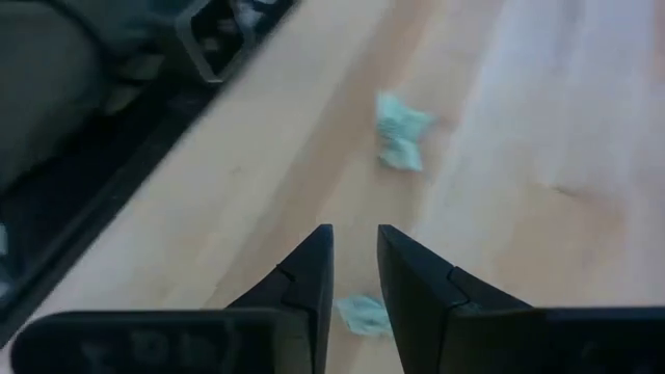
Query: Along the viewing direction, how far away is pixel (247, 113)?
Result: The estimated depth of pixel (247, 113) from the camera is 203 mm.
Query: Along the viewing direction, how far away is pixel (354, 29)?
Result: The estimated depth of pixel (354, 29) from the camera is 237 mm.
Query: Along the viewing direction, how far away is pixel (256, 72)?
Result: The estimated depth of pixel (256, 72) from the camera is 221 mm.
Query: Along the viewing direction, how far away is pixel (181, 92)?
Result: The estimated depth of pixel (181, 92) from the camera is 206 mm.
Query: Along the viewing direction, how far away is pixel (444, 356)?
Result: The estimated depth of pixel (444, 356) from the camera is 61 mm.
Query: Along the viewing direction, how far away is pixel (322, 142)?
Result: The estimated depth of pixel (322, 142) from the camera is 189 mm.
